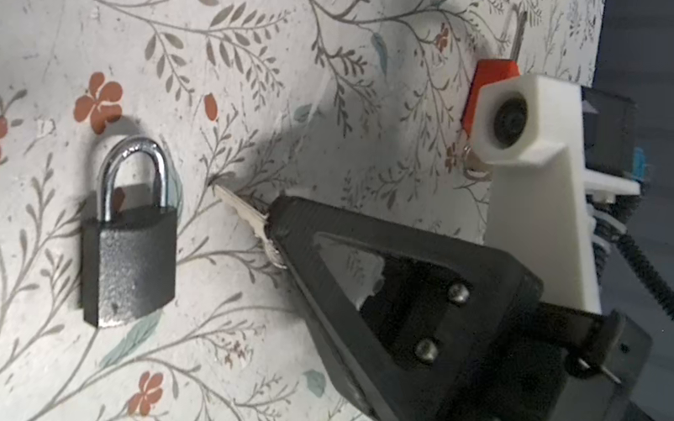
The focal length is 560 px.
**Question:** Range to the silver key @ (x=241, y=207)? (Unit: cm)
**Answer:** From where the picture was taken, the silver key @ (x=241, y=207) is about 21 cm away.

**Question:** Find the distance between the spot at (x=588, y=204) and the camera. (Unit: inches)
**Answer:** In this image, the depth of the spot at (x=588, y=204) is roughly 10 in.

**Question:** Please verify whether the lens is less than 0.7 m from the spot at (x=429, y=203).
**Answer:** yep

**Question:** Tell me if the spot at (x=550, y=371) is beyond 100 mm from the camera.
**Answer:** yep

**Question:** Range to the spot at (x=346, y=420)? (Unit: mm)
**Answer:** From where the picture was taken, the spot at (x=346, y=420) is about 332 mm away.

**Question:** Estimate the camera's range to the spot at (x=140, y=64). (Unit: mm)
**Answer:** The spot at (x=140, y=64) appears at a camera distance of 160 mm.

